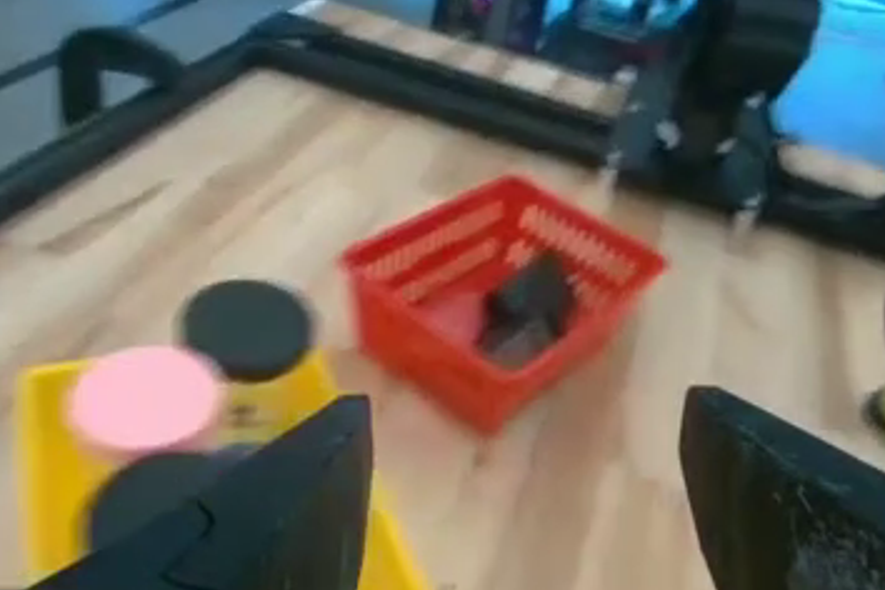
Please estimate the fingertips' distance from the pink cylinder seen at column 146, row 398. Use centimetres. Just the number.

17.2

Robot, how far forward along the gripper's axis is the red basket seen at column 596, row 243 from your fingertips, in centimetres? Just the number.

35.6

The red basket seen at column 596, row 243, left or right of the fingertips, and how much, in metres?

right 0.066

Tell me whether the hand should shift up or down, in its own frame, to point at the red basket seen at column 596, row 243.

down

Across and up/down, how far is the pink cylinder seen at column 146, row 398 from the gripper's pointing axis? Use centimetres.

left 10.6, then down 5.9

